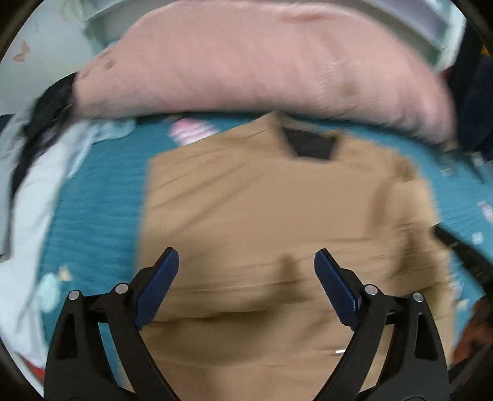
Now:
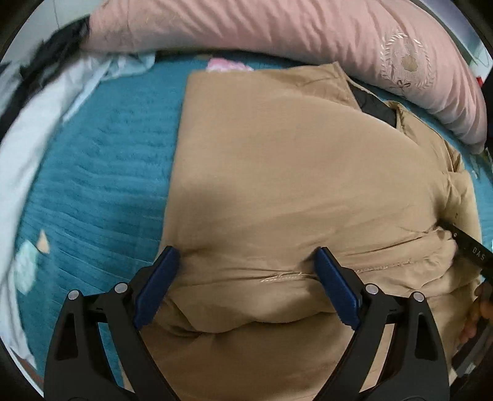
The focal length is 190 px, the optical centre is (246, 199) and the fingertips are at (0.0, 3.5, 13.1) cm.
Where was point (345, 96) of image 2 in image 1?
[277, 146]
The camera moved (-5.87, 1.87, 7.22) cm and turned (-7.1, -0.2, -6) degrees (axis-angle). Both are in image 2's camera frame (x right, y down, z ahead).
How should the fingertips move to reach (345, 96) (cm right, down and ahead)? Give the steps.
Match in image 1: (277, 146)
Lens distortion: too large to triangulate
Depth ≈ 17.6 cm
Right of the camera ≈ 11.6 cm
Down from the camera ≈ -12.1 cm
Offset = (right, down, depth) − fingertips = (11.6, -12.1, 17.6) − (0.0, 3.5, 13.1) = (11.6, -15.6, 4.5) cm
Between the fingers? no
